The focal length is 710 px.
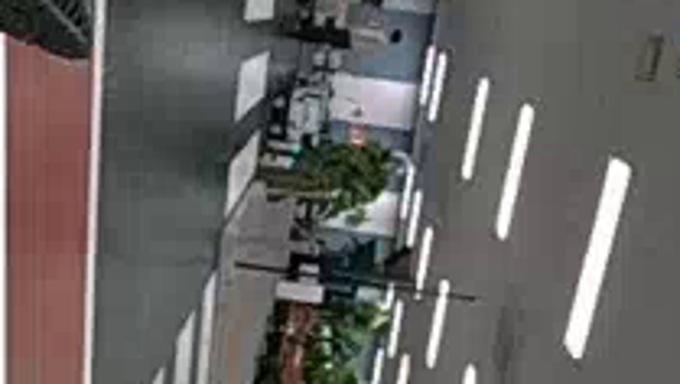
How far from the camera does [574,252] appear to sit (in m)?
4.822

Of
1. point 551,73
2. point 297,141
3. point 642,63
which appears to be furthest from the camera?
point 297,141

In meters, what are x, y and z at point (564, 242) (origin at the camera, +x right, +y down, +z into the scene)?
(1.637, 0.369, 5.064)

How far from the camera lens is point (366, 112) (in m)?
15.829

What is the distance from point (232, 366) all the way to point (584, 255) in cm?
523.1

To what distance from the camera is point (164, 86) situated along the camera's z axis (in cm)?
429.5

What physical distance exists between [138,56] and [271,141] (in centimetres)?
632.4

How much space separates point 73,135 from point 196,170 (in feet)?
8.229

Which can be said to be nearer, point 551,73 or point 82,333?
point 82,333

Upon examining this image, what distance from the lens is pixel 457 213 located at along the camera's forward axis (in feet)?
31.508

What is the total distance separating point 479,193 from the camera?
835.5 centimetres

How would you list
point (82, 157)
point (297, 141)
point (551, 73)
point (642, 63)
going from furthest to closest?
point (297, 141)
point (551, 73)
point (642, 63)
point (82, 157)

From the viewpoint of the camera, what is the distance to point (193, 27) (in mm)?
4769

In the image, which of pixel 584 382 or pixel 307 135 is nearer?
pixel 584 382

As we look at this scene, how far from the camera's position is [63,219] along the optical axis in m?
3.011

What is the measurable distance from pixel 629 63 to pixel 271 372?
944.9 centimetres

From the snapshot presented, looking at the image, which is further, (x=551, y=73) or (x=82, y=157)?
(x=551, y=73)

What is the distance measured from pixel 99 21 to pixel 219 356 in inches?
202.37

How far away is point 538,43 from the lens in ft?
21.831

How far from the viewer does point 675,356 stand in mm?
3211

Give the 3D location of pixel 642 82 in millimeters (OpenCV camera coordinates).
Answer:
(1770, -636, 4079)

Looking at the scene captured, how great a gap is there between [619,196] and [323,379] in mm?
8900

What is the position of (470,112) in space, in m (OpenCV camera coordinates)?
(1.809, -1.096, 9.769)
